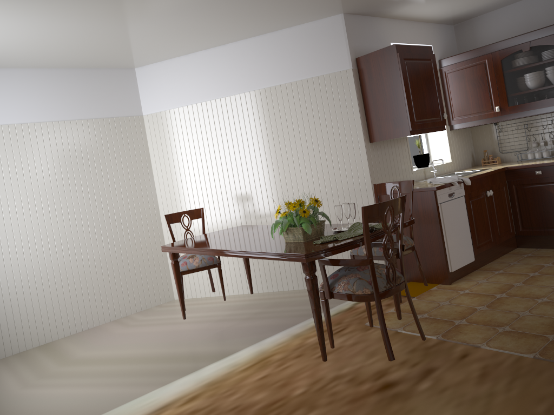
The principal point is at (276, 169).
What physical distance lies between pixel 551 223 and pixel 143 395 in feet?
12.4

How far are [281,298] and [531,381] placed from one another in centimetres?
243

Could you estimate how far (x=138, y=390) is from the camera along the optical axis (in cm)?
289

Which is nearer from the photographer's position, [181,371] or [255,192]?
[181,371]

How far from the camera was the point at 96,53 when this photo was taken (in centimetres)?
424

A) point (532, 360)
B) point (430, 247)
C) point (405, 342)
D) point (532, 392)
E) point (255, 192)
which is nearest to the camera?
point (532, 392)

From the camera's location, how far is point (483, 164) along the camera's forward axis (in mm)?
5283

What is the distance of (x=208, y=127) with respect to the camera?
475cm

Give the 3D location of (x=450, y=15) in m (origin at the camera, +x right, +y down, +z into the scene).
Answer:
(1.81, -1.61, 5.00)

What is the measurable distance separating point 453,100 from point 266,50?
2101 millimetres

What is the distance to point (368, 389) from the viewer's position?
7.97 ft

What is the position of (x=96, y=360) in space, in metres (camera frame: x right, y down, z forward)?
(-1.34, 1.42, 3.55)

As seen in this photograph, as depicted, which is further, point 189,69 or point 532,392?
point 189,69

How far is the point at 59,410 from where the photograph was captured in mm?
2801

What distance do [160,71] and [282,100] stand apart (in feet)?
4.41

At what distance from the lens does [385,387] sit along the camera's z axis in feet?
7.95

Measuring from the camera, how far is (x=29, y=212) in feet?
13.8

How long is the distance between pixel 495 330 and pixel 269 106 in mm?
2676

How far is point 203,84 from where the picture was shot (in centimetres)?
475

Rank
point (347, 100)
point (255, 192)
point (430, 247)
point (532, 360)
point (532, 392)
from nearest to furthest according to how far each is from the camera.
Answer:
point (532, 392) < point (532, 360) < point (430, 247) < point (347, 100) < point (255, 192)

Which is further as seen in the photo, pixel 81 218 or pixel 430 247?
pixel 81 218

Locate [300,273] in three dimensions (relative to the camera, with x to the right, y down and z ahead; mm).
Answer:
(224, 988, 4544)

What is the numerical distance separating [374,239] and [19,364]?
305 centimetres
